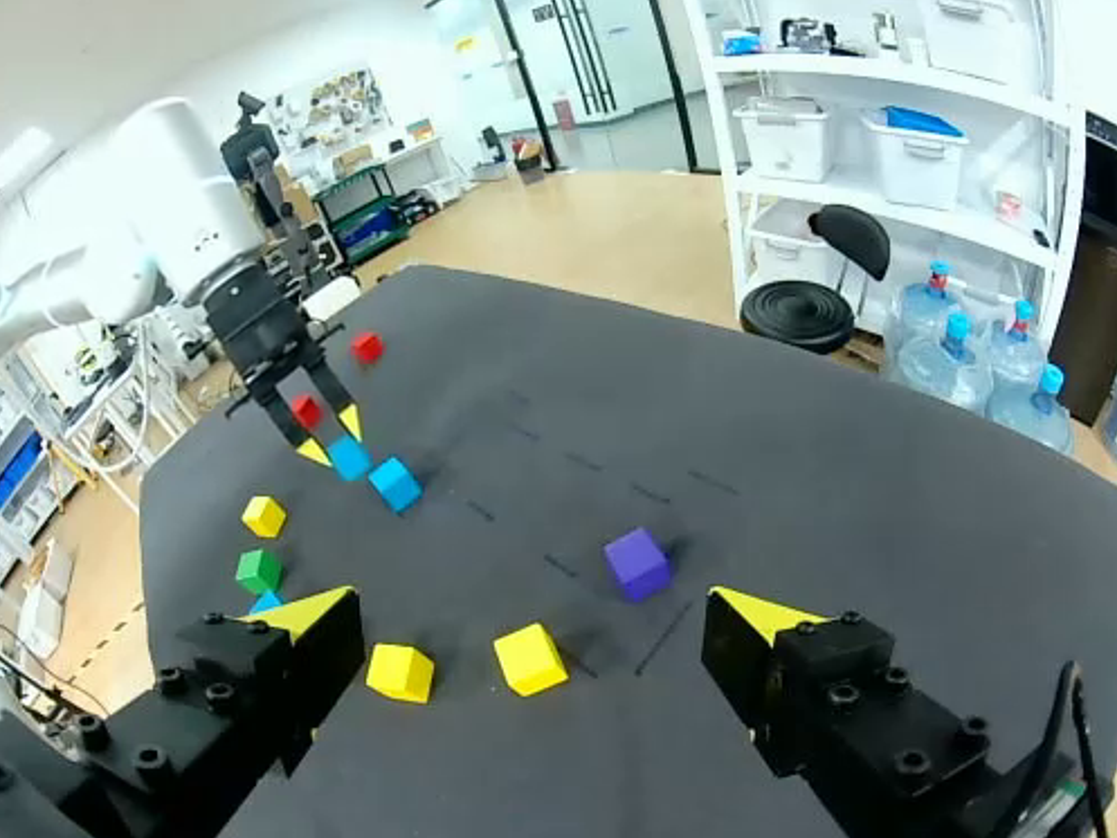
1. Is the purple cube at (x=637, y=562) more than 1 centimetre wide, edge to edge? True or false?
true
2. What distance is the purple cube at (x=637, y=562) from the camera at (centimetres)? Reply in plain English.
Looks like 27.2 centimetres.
